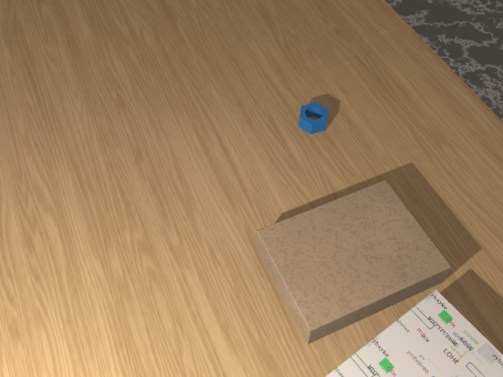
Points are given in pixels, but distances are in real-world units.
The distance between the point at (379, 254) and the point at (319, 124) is 8.8 inches.
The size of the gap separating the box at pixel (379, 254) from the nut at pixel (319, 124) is 5.2 inches.
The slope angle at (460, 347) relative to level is 0 deg.
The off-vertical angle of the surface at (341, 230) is 90 deg.
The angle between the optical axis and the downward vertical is 36 deg.
